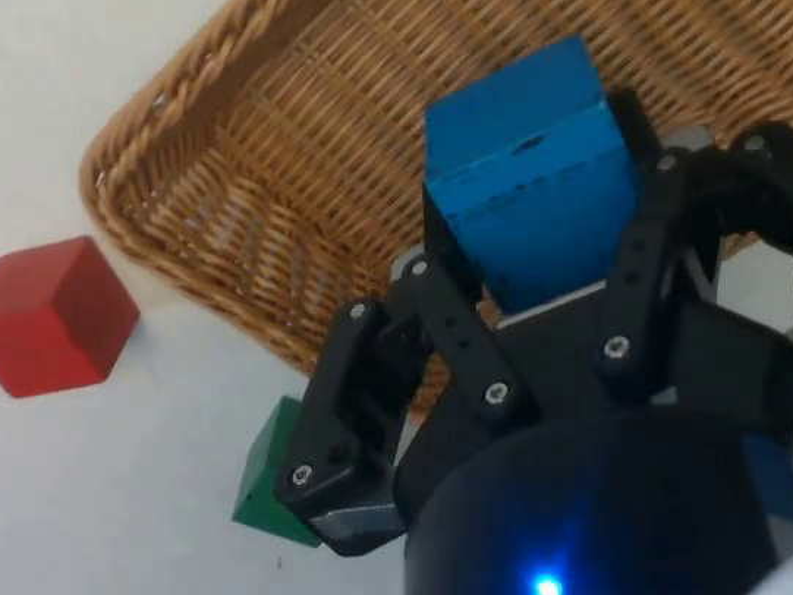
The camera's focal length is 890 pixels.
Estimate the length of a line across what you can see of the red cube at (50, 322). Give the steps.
Real size: about 6.8 cm
Edges: (34, 248), (66, 389)
Size in the image = sqrt((66 - 34)^2 + (389 - 248)^2) = 145 px
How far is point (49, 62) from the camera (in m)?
0.362
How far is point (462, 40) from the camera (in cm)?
33.3
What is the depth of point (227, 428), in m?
0.494
